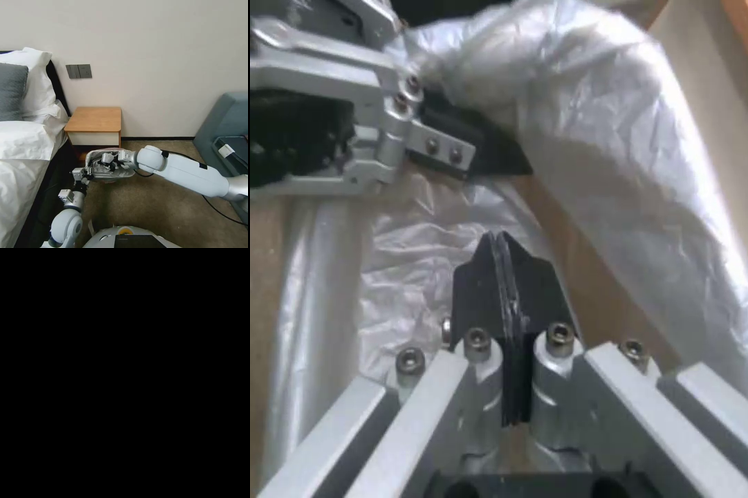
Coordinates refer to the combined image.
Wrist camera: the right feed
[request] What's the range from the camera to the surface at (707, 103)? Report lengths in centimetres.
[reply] 31.8
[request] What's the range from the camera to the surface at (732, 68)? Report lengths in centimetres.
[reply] 30.0
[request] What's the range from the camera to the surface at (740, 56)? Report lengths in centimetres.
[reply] 29.5
